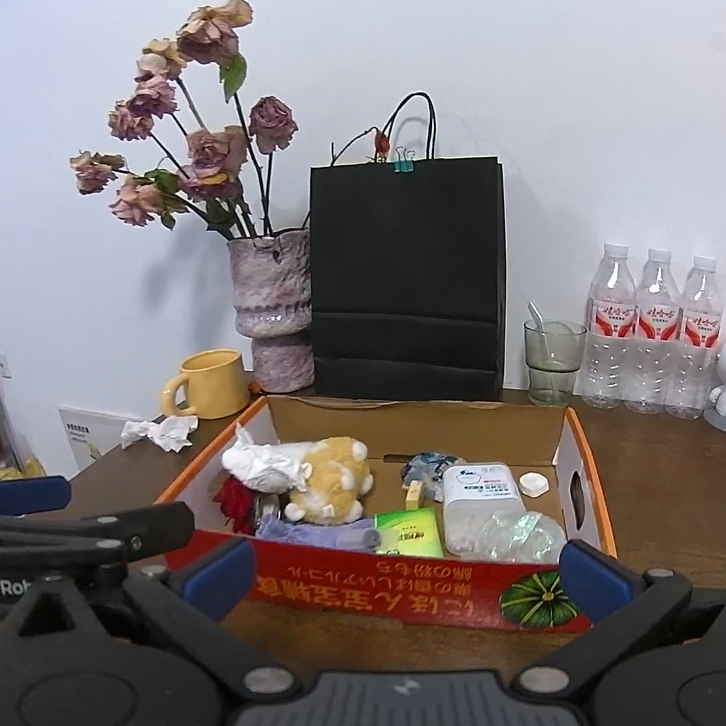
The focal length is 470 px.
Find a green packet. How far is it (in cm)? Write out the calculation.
Location: (409, 533)
Endpoints: (380, 534), (438, 532)
Size in the image = sqrt((438 - 380)**2 + (534 - 532)**2) = 58 px
True size ~ 4.7 cm
Distance from the camera = focal length * true size / size in the image = 470 * 4.7 / 58 = 38.1 cm
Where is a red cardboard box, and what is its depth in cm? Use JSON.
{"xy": [412, 590], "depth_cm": 29.3}
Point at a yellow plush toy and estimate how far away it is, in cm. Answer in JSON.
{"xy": [335, 467], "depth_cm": 39.2}
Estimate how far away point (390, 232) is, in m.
0.558
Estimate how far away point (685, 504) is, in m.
0.423
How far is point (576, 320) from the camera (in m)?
0.643
